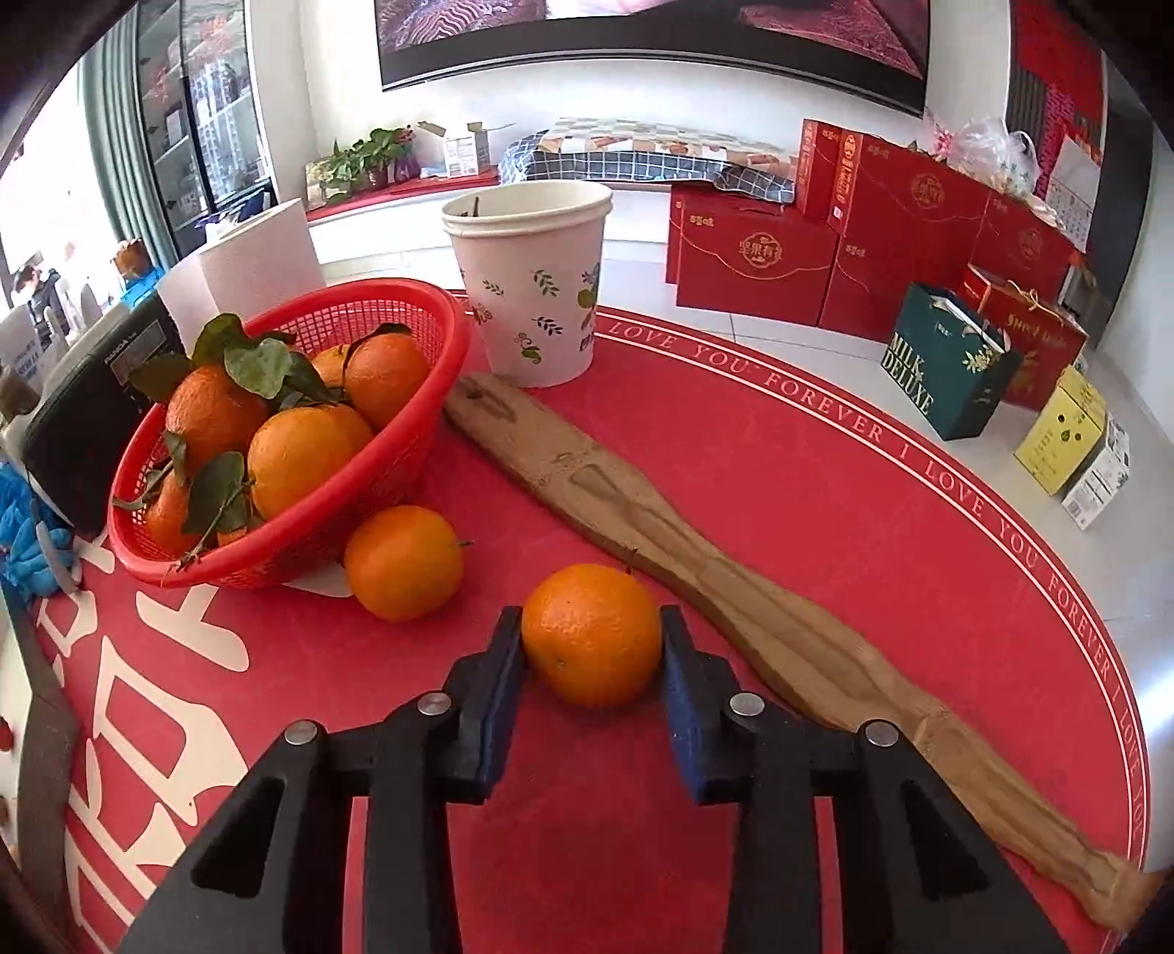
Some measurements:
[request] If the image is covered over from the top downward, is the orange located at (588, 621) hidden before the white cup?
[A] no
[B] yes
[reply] [A]
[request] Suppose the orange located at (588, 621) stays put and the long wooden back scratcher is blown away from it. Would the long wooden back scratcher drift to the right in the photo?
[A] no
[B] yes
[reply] [B]
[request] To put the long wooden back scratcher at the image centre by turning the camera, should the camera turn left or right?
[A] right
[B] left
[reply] [A]
